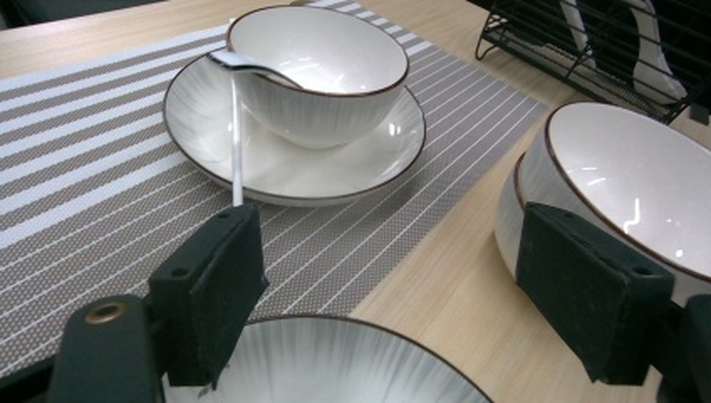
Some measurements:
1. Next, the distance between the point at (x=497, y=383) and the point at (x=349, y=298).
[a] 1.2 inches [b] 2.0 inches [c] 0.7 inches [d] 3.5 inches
d
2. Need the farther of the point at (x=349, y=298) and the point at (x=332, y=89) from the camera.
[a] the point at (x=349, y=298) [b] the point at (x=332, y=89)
b
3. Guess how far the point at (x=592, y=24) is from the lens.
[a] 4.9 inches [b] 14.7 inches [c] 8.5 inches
b
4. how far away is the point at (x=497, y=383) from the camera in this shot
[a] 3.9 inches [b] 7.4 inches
b
